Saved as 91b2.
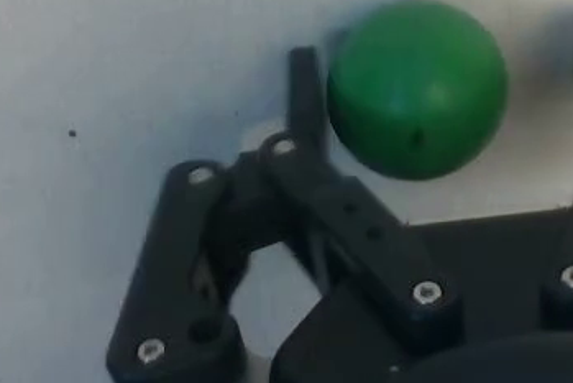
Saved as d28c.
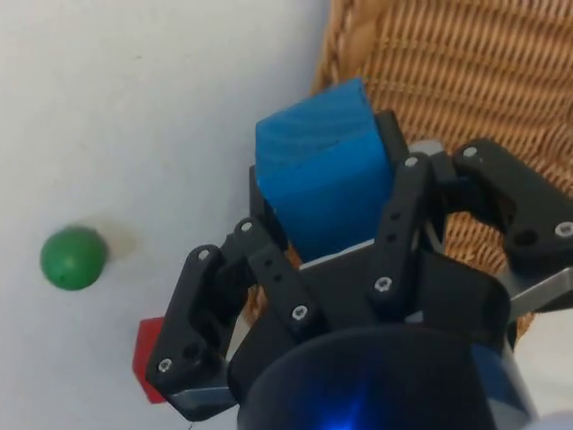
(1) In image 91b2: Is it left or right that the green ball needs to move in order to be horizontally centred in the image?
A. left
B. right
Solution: A
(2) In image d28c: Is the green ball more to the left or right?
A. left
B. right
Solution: A
